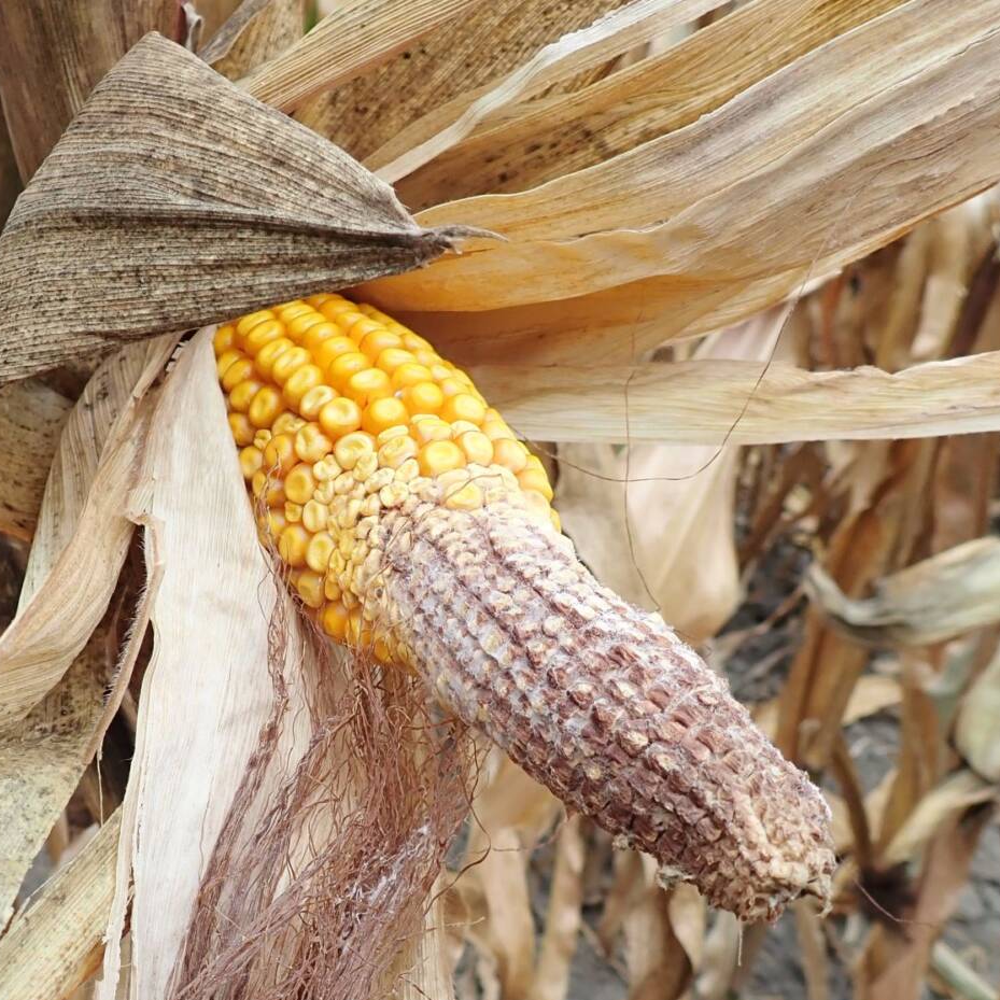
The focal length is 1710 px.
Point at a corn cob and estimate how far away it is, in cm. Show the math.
Location: (500, 600)
Opposite edges: (226, 326), (800, 895)
Size in the image = √((800 - 226)² + (895 - 326)²) = 808 px
True size ≈ 14.7 cm
Distance from the camera = focal length × true size / size in the image = 1710 × 14.7 / 808 = 31.1 cm
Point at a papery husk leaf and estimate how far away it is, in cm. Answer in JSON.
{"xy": [188, 677], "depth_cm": 33.8}
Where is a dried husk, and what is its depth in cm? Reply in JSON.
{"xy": [145, 254], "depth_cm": 32.9}
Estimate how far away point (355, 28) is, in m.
0.343
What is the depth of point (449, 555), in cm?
31.2
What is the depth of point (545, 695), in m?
0.293
